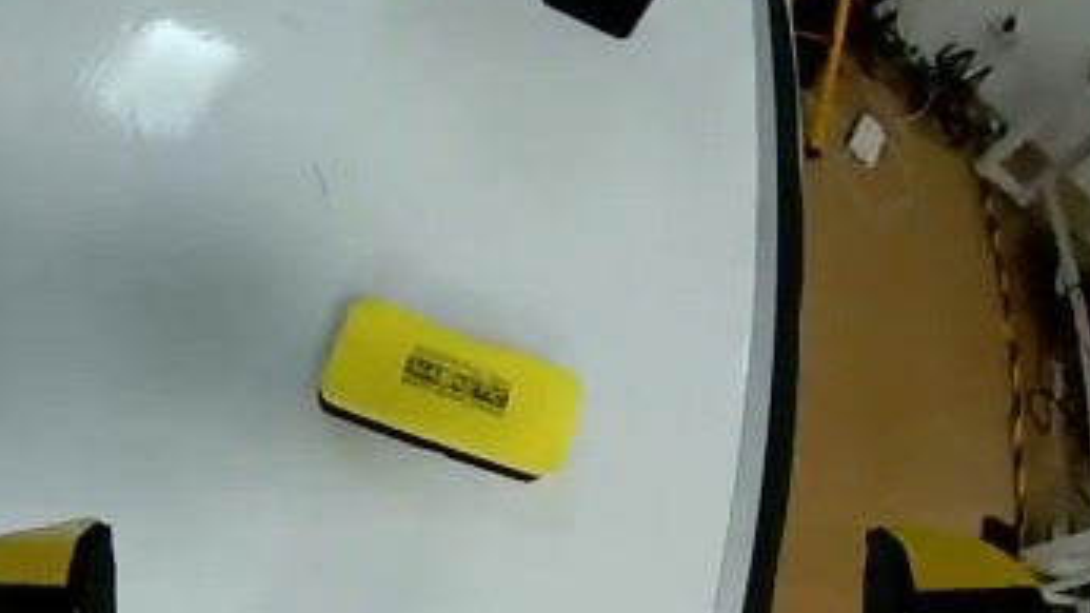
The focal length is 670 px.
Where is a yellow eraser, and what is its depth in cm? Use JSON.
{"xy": [484, 406], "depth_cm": 28.1}
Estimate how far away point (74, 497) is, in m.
0.230
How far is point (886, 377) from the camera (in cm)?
143.0
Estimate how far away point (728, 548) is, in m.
0.300
